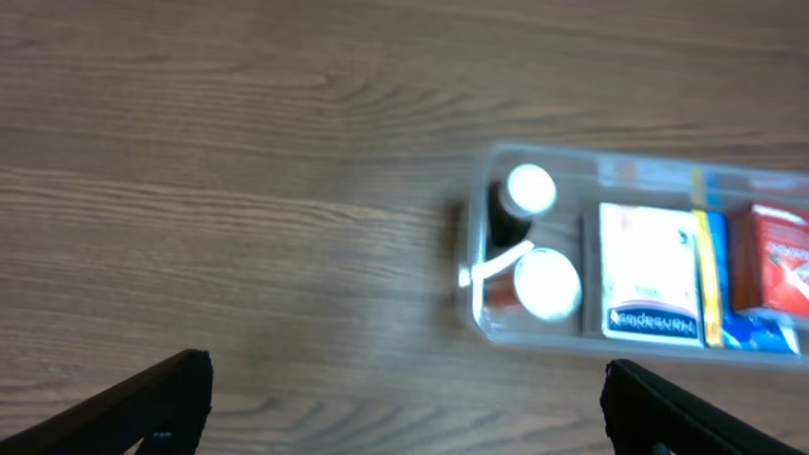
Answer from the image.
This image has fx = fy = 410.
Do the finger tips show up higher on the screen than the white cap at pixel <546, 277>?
No.

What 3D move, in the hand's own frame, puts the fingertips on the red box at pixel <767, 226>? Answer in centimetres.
Using the gripper's own axes, the move from the fingertips to the red box at pixel <767, 226> is 28.2 cm to the right, 6.6 cm down and 21.6 cm forward.

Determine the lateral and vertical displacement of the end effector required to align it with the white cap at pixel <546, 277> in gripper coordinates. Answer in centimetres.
To line the gripper up with the white cap at pixel <546, 277> in its own frame, it should move 7.3 cm to the right and 4.5 cm down.

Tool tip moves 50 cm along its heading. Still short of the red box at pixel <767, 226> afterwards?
no

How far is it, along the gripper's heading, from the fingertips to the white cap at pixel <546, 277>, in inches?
4.3 in in the pointing direction.

